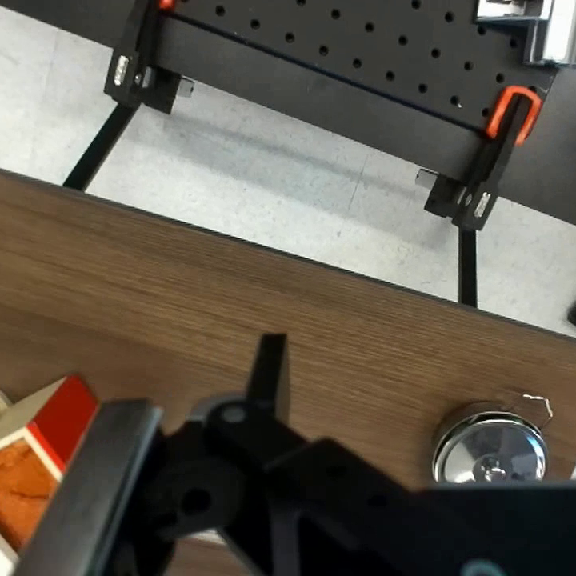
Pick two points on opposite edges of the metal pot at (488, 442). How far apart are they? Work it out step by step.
Physical size: about 9.5 cm
Opposite edges: (435, 440), (543, 437)
Size in the image = sqrt((543 - 435)^2 + (440 - 437)^2) = 108 px
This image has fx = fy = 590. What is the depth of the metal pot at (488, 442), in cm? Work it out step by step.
Depth = focal length * physical size / size in the image = 590 * 9.5 / 108 = 51.9 cm
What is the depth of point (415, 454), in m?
0.537
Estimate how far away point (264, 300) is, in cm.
49.6
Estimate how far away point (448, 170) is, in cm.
50.3
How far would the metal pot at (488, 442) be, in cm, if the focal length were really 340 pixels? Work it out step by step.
Depth = focal length * physical size / size in the image = 340 * 9.5 / 108 = 29.9 cm
